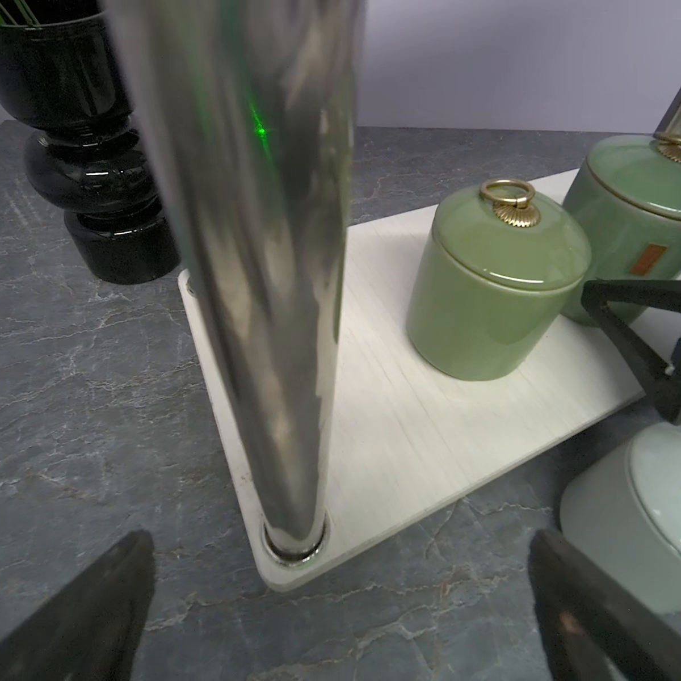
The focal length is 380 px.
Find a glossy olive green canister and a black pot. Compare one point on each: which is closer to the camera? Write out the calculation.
Glossy olive green canister: at (503, 265), depth: about 16.7 cm
Black pot: at (49, 67), depth: about 22.3 cm
Comparison: 16.7 < 22.3
Answer: glossy olive green canister
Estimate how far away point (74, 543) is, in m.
0.218
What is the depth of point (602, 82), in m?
0.577
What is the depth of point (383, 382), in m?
0.218
